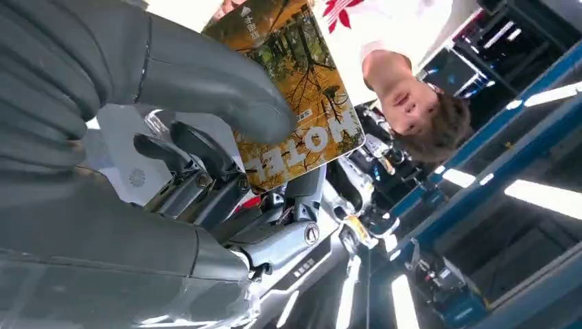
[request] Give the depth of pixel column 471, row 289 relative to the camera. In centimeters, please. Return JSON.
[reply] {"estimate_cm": 198.3}
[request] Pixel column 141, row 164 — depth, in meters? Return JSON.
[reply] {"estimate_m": 1.421}
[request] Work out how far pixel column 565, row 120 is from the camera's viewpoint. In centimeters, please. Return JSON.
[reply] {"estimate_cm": 303.0}
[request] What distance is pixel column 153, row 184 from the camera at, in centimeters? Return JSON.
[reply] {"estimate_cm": 140.3}
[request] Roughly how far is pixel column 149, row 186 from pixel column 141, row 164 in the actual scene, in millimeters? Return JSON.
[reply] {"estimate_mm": 117}
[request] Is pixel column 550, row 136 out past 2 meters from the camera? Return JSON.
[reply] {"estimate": true}
